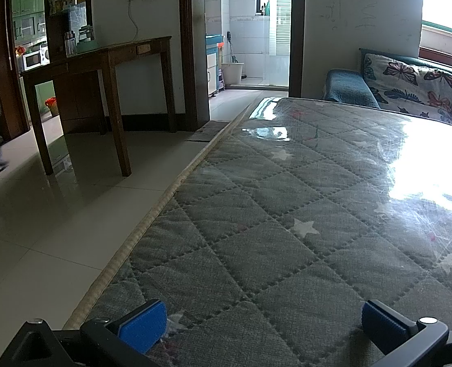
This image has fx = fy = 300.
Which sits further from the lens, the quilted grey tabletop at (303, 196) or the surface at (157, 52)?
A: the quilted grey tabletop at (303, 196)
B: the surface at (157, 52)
B
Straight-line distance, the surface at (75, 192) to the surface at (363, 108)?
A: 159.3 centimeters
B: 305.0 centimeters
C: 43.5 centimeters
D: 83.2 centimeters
A
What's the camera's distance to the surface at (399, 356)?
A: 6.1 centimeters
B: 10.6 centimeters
A
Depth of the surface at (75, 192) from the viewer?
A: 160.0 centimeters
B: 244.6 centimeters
A
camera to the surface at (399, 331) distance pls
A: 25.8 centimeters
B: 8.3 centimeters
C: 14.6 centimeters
B
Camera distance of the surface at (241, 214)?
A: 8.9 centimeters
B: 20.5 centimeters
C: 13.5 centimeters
B
